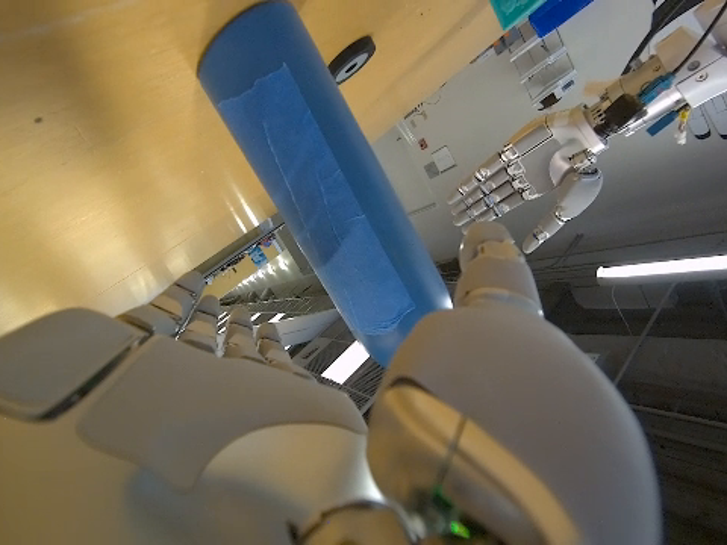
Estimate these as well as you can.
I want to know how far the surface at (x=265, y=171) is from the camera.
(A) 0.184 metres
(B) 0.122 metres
A

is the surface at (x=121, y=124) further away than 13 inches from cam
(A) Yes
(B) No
B

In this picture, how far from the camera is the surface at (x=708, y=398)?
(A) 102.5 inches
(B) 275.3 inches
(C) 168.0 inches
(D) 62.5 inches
A

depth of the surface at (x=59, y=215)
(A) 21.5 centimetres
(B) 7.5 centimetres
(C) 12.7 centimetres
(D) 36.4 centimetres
A

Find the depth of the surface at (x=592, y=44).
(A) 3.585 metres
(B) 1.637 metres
A

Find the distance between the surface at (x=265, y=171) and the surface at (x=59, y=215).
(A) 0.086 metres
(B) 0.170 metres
B

